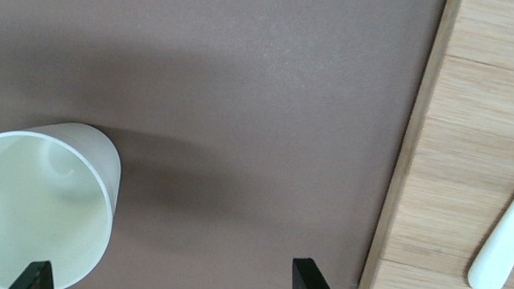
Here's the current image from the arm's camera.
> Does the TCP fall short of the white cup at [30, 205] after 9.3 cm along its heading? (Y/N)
N
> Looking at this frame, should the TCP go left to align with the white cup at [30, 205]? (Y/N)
Y
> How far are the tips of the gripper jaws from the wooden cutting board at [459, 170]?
19.0 cm.
